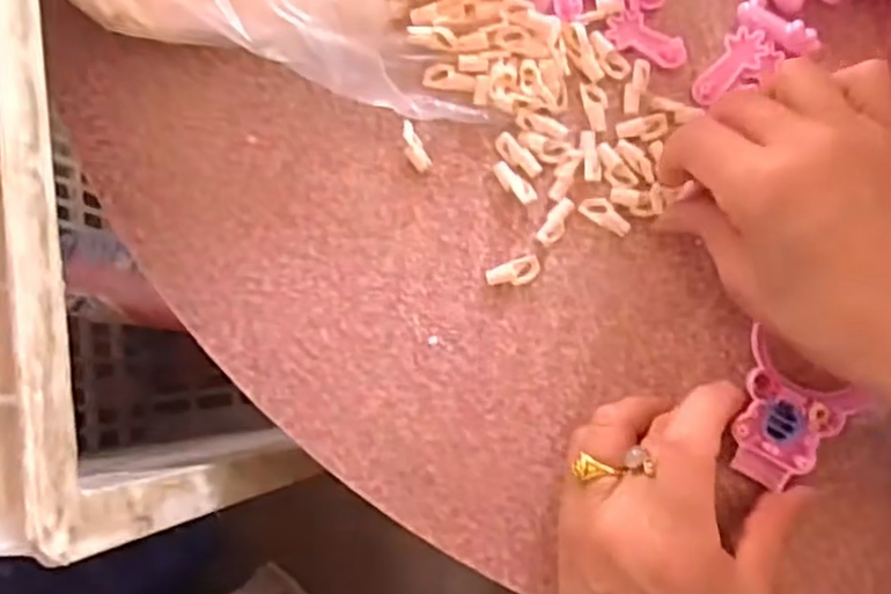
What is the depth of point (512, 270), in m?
0.345
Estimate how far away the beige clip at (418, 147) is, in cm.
35.4
